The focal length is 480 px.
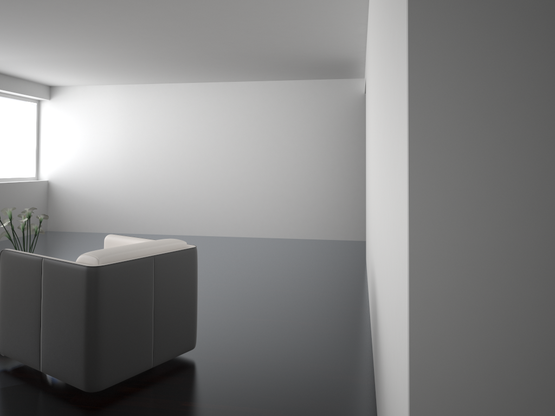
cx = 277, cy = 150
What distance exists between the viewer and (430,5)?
2.70 ft

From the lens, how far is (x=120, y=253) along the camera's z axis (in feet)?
8.22

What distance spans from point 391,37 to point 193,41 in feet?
13.9

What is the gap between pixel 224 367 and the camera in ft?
8.95

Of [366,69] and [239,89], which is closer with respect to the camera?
[366,69]

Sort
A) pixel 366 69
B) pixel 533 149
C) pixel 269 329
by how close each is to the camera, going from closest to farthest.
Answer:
pixel 533 149 → pixel 269 329 → pixel 366 69

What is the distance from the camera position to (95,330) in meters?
2.32

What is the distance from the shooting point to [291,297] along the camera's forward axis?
4185 mm

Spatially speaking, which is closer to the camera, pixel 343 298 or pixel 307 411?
pixel 307 411

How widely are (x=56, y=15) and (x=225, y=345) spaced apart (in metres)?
3.23

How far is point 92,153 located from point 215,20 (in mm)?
4655

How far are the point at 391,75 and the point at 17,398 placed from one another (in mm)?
2406

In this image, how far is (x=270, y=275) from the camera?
500 centimetres

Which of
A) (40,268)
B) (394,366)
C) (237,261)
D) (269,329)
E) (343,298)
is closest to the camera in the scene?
(394,366)

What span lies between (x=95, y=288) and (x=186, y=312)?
659 mm

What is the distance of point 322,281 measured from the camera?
476 centimetres

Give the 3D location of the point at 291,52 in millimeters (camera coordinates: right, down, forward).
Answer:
(164, -1173, 5679)

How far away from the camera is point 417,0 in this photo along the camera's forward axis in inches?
32.5

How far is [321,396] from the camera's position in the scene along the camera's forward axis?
7.84ft

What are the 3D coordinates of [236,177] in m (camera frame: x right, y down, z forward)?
(-0.67, 0.43, 7.67)

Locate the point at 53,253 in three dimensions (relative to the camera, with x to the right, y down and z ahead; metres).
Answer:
(-2.91, 1.33, 6.19)

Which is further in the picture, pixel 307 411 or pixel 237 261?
pixel 237 261

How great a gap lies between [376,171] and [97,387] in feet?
5.62
